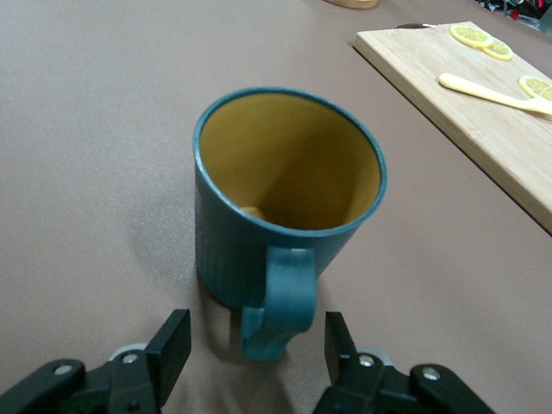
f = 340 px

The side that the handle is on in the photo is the right.
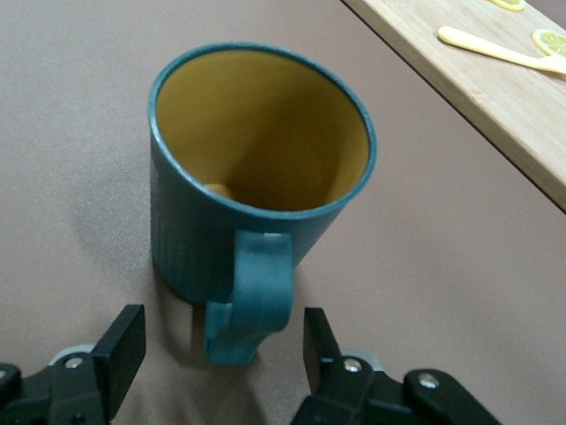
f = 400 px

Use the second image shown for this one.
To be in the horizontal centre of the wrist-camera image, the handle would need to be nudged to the left.
